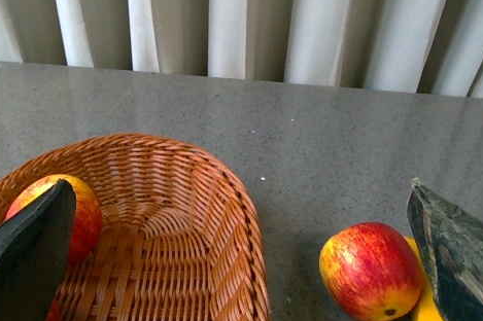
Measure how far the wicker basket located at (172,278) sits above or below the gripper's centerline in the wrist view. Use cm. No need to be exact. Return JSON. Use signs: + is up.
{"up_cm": -22}

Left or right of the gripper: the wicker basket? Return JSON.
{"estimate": "left"}

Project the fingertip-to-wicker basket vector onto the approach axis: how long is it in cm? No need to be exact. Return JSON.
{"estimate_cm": 14}

